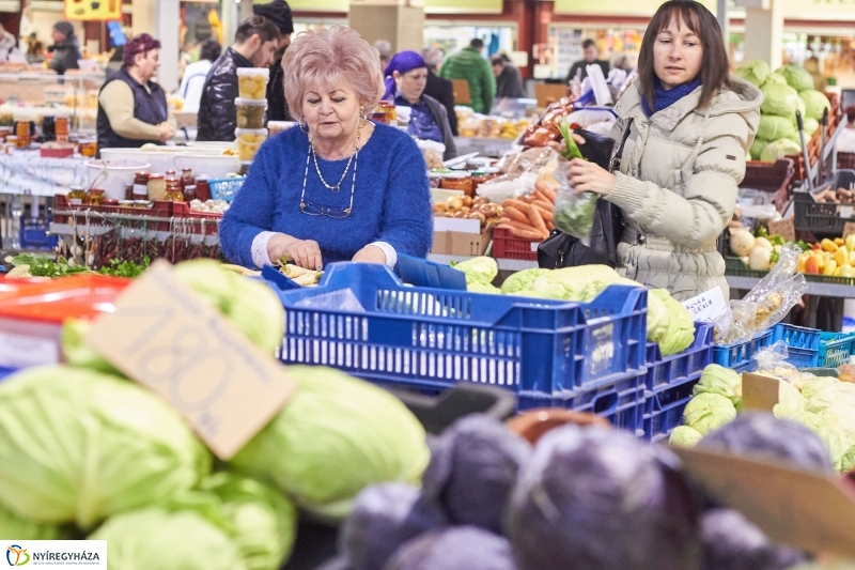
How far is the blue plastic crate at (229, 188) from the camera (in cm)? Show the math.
Opposite edges: (208, 181), (244, 181)
Physical size ≈ 18.6 cm
Size in pixels = 244 - 208 = 36 px
Focal length ≈ 1140 px
Depth = focal length * physical size / size in pixels = 1140 * 18.6 / 36 = 589.0 cm
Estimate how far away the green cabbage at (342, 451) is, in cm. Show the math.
Opposite edges: (287, 369), (429, 454)
Physical size ≈ 19.0 cm
Size in pixels = sqrt((429 - 287)^2 + (454 - 369)^2) = 165 px
Depth = focal length * physical size / size in pixels = 1140 * 19.0 / 165 = 131.3 cm
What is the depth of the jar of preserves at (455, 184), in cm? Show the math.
Opposite edges: (441, 178), (474, 187)
Physical size ≈ 18.7 cm
Size in pixels = sqrt((474 - 441)^2 + (187 - 178)^2) = 34 px
Depth = focal length * physical size / size in pixels = 1140 * 18.7 / 34 = 627.0 cm
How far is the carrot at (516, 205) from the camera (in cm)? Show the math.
Opposite edges: (504, 200), (528, 208)
Physical size ≈ 12.3 cm
Size in pixels = sqrt((528 - 504)^2 + (208 - 200)^2) = 25 px
Depth = focal length * physical size / size in pixels = 1140 * 12.3 / 25 = 560.9 cm
